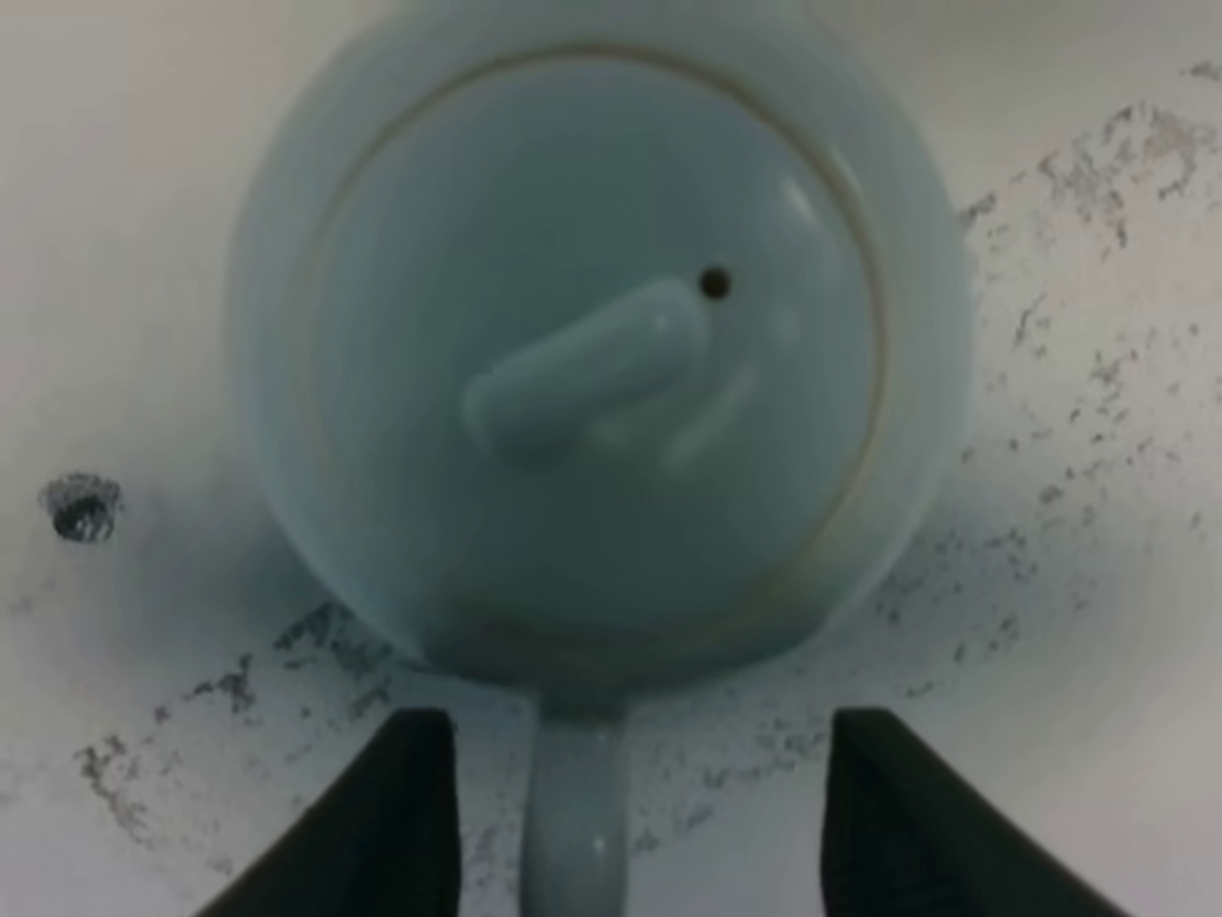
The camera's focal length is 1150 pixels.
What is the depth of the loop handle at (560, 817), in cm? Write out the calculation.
Real size ≈ 1.6 cm
Endpoints: (524, 817), (627, 817)
Apparent size = 627 - 524 = 103 px
Depth = focal length × real size / apparent size = 1150 × 1.6 / 103 = 17.9 cm
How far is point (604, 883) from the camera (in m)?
0.178
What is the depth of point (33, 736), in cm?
17.4
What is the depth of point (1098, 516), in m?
0.170
